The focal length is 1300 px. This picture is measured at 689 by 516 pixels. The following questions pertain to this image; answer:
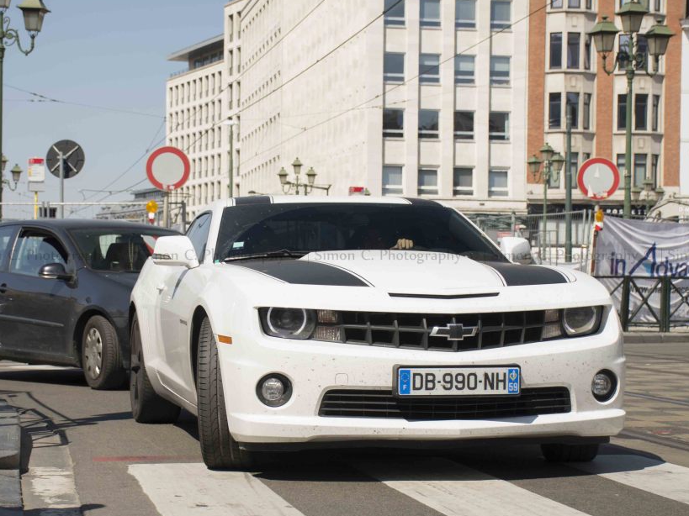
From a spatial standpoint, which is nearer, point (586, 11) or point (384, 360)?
point (384, 360)

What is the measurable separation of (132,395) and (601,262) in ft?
55.5

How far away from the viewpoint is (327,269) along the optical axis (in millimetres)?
6442

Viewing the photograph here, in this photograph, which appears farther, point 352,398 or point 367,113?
point 367,113

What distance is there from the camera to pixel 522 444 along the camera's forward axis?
23.5 feet

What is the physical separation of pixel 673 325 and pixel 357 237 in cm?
1820

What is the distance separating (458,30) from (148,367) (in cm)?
6359

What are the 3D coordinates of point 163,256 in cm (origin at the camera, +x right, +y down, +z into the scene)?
(-108, -1, 771)

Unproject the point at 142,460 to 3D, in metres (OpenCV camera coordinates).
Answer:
(-1.09, 1.09, 6.97)

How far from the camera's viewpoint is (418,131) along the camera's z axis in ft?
232

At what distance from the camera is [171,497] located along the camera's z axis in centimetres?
578

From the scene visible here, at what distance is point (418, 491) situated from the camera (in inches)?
234

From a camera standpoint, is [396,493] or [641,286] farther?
[641,286]

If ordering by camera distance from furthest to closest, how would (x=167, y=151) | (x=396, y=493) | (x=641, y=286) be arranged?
(x=641, y=286) → (x=167, y=151) → (x=396, y=493)

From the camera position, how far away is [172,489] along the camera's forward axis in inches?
236

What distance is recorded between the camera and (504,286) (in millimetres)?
6306

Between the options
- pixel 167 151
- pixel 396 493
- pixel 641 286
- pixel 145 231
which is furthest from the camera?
pixel 641 286

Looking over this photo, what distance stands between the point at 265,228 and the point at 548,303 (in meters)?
1.87

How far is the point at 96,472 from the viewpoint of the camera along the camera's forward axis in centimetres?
660

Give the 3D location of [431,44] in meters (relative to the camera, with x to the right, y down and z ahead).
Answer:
(4.71, -11.49, 70.07)

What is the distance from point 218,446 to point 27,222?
23.1 ft

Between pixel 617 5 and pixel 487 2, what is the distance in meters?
7.01

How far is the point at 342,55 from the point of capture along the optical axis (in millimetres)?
73688
